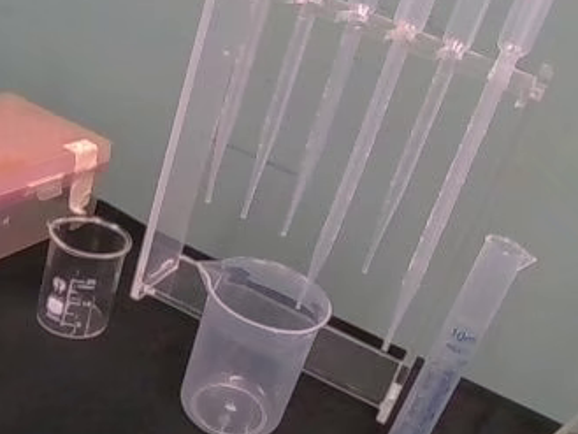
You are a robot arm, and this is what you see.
I wonder if point <541, 129> is further away from the camera than point <468, 304>. Yep
So how far is point <448, 50> from point <468, 304>, in cm? 12.0
For point <90, 194> and point <573, 348>, whose distance to the camera is larger? point <573, 348>
